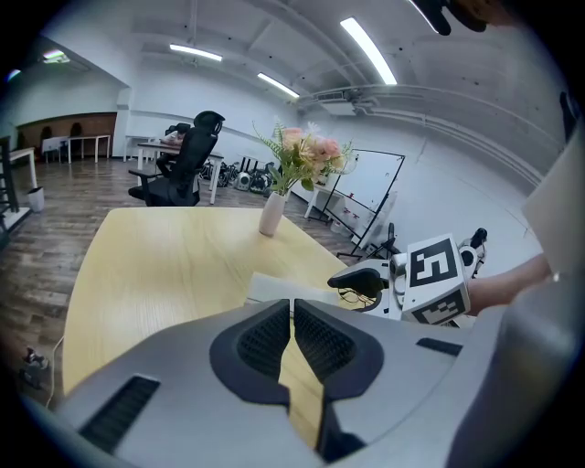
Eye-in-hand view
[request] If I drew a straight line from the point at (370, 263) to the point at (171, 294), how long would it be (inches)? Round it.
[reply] 13 inches
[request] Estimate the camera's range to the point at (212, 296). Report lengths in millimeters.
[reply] 193 millimeters
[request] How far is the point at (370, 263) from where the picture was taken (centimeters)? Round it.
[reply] 22 centimeters
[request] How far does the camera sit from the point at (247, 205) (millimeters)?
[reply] 2597 millimeters
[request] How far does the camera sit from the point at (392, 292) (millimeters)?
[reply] 153 millimeters
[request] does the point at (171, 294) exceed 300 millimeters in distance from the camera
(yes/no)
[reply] No
